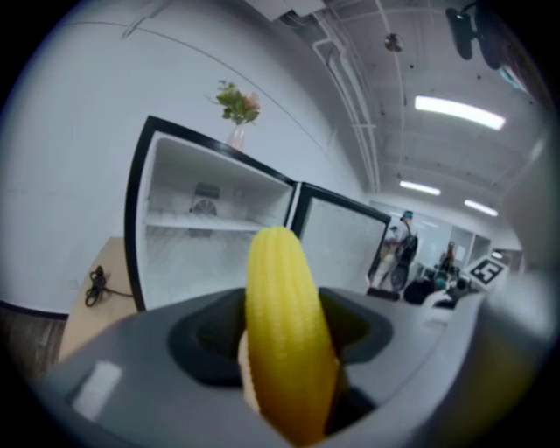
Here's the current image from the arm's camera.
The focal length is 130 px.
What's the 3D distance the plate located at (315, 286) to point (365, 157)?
I can't tell, because I don't see any plate.
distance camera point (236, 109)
Around 34.0 centimetres.
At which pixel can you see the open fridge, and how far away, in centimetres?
(209, 235), 44.2 centimetres
